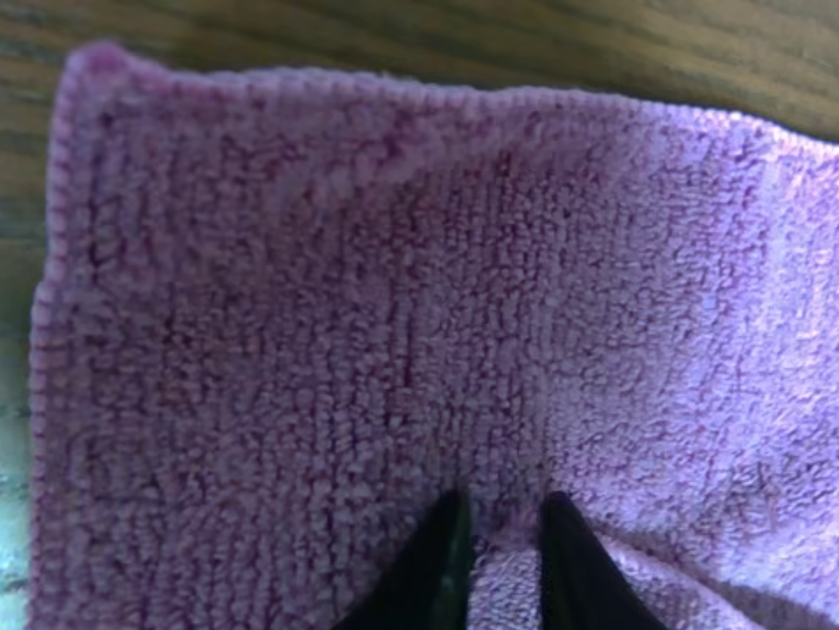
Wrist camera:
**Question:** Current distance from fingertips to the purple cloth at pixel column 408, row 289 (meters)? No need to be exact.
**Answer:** 0.04 m

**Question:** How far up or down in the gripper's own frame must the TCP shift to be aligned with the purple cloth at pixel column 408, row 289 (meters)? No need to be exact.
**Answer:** 0.04 m up

